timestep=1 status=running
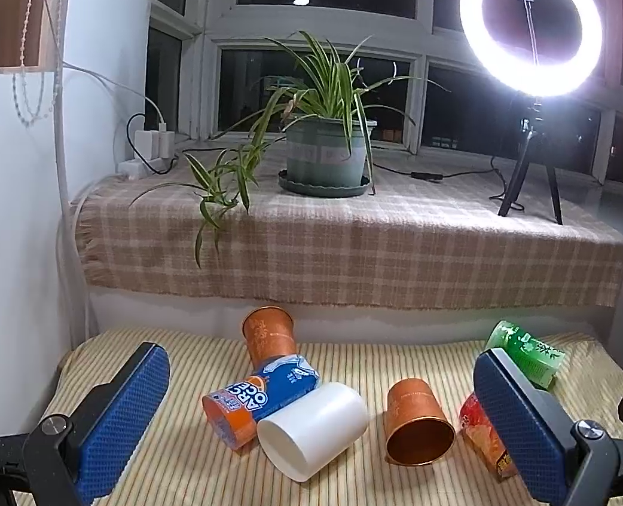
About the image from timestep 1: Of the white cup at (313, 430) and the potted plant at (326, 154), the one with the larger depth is the potted plant.
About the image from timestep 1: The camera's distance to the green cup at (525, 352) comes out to 441 millimetres.
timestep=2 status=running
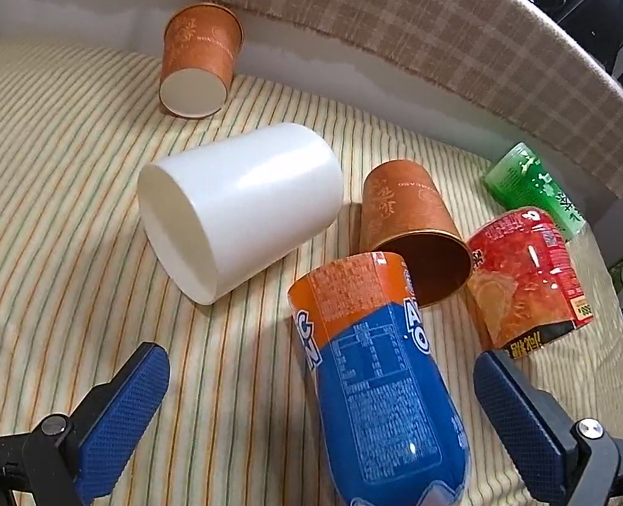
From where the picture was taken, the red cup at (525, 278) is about 215 millimetres away.
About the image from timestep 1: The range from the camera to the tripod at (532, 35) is 453 millimetres.
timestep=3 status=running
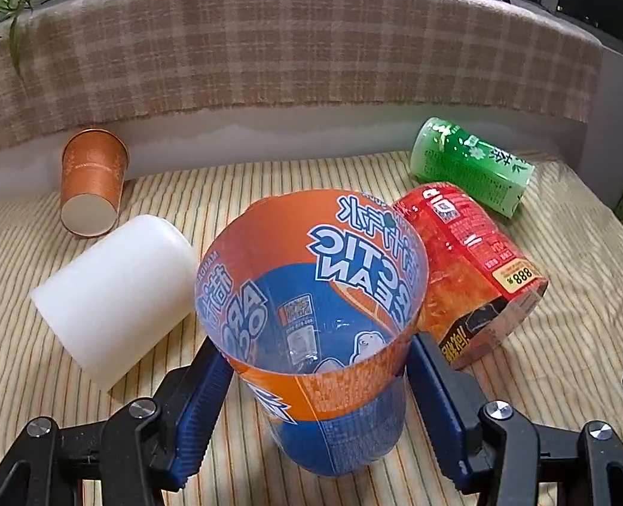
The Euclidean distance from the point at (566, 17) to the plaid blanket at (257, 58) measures 1468 millimetres.
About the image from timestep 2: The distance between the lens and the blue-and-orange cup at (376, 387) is 135 millimetres.
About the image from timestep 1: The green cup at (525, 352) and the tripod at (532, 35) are 509 millimetres apart.
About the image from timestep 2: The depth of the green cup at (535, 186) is 332 millimetres.
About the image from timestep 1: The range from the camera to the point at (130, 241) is 478 millimetres.
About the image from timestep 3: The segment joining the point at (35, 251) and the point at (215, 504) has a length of 270 millimetres.
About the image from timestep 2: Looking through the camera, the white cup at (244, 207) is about 158 millimetres away.
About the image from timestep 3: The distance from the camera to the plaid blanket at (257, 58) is 306 millimetres.
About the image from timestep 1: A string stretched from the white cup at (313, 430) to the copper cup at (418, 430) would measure 134 millimetres.
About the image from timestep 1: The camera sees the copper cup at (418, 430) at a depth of 364 millimetres.
